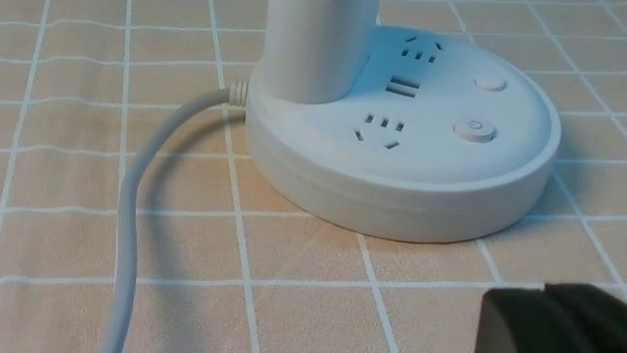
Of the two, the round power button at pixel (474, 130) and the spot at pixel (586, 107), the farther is the spot at pixel (586, 107).
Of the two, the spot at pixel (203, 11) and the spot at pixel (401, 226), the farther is the spot at pixel (203, 11).
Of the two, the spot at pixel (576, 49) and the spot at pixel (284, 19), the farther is the spot at pixel (576, 49).
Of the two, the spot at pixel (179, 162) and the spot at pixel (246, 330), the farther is the spot at pixel (179, 162).
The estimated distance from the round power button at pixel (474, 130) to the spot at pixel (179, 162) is 12.8cm.
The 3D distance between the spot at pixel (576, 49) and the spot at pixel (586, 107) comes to 6.0cm.
